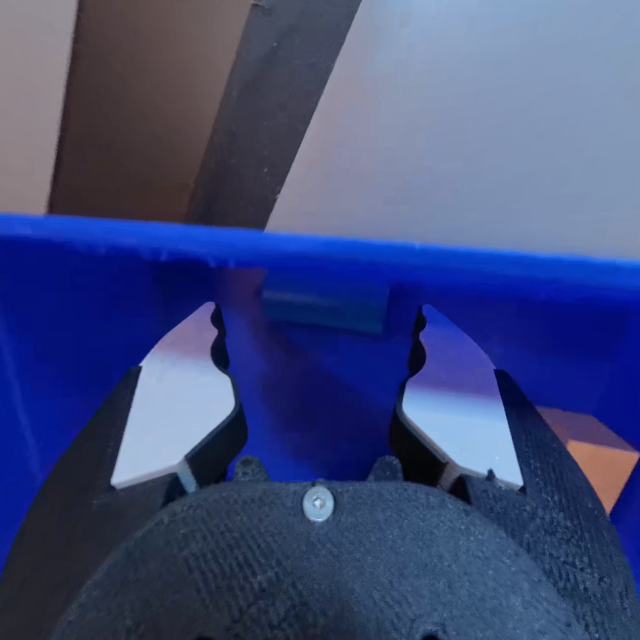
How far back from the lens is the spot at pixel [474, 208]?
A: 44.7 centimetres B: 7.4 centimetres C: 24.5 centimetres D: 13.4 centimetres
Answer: D
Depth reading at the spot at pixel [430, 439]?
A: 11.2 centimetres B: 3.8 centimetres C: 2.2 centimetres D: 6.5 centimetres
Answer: D
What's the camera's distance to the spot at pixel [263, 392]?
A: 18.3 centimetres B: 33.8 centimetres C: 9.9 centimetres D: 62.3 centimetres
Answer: A
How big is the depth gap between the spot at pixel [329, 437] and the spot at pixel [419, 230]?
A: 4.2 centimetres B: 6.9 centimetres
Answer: A
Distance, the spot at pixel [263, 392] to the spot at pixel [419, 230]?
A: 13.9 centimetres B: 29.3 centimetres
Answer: A
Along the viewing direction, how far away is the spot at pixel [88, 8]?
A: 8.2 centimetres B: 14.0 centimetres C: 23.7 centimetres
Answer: B
